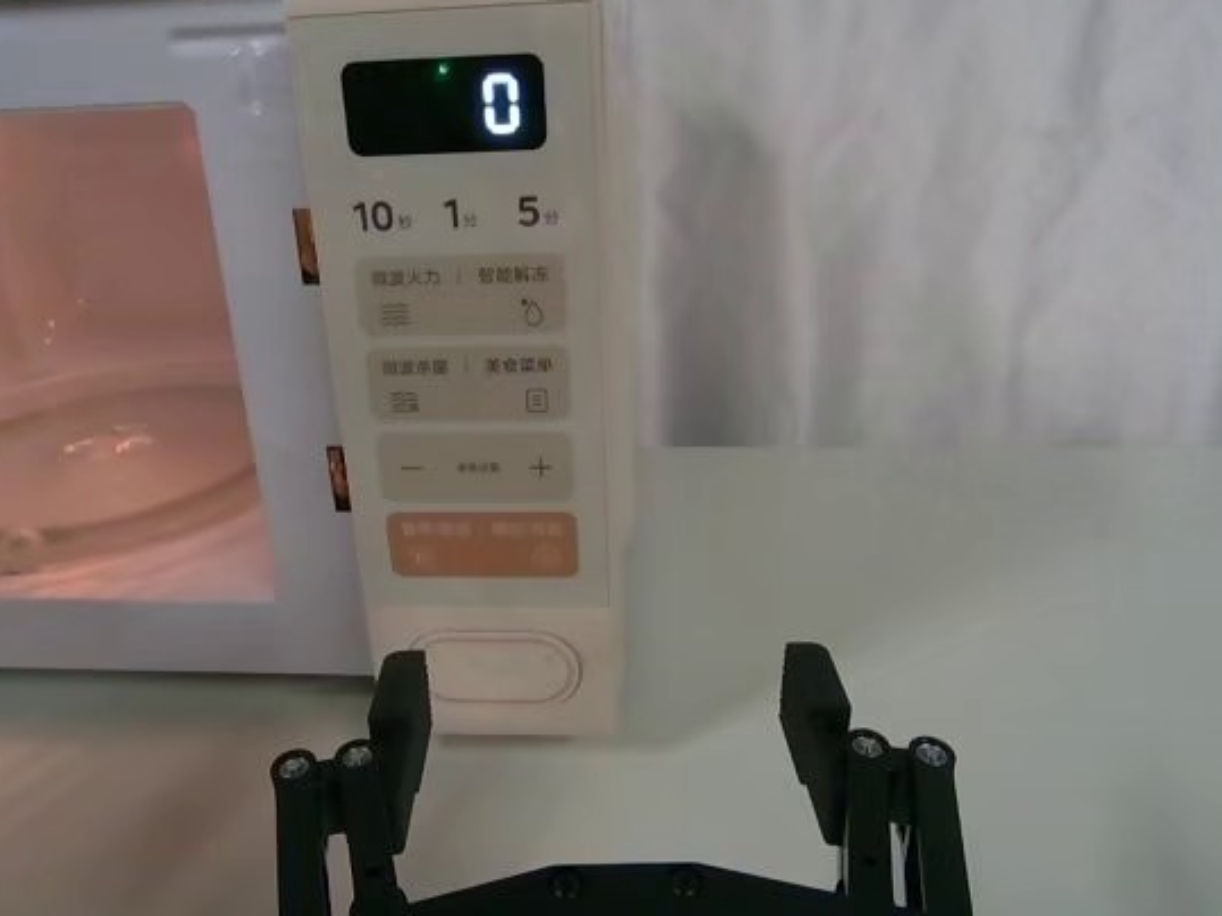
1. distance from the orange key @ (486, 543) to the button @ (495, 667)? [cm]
It comes to 4.7 cm.
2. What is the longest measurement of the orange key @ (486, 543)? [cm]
Roughly 5.9 cm.
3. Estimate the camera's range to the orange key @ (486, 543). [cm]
I'd say 27.5 cm.
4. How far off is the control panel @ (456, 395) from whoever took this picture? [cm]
Around 25.9 cm.
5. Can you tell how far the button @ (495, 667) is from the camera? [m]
The depth is 0.292 m.
